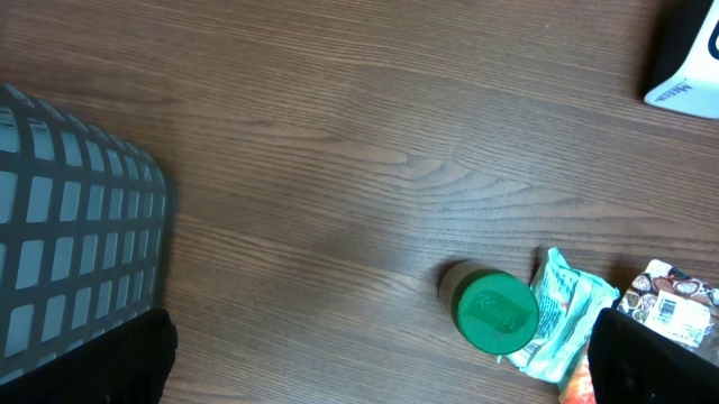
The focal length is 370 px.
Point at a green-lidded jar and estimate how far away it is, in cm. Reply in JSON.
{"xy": [488, 299], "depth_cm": 29.3}
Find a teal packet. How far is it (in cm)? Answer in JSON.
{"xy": [573, 293], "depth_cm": 33.5}
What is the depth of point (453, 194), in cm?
38.0
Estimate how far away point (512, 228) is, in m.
0.38
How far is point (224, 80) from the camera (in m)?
0.40
